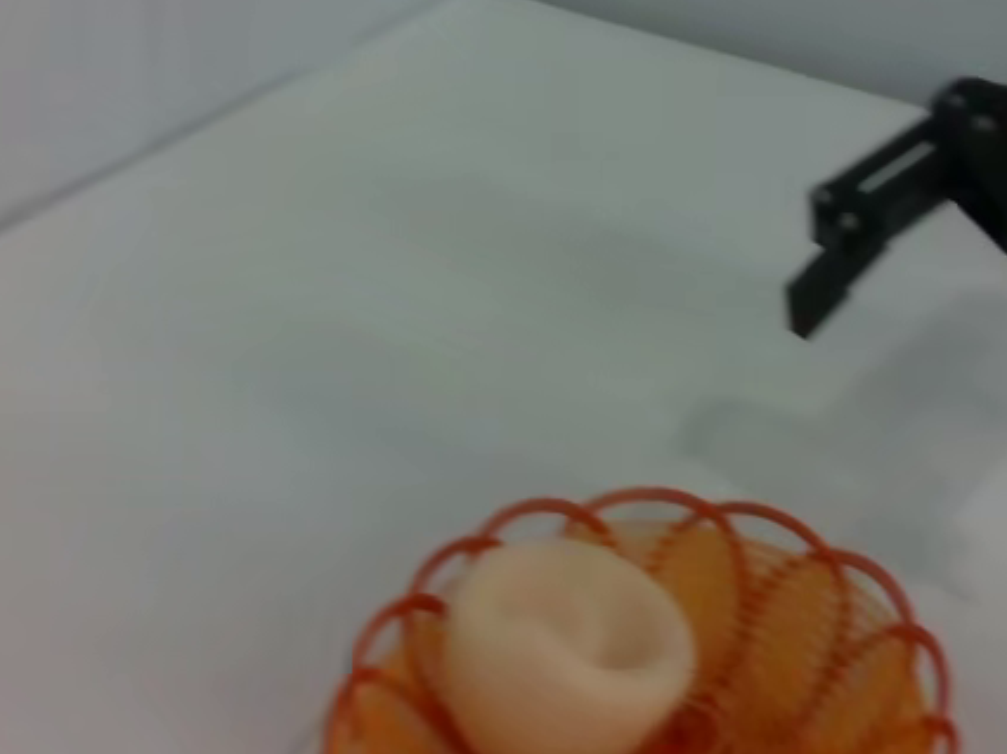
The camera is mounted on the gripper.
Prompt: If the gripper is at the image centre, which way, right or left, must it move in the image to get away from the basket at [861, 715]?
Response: left

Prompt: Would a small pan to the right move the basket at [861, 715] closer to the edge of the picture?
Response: no

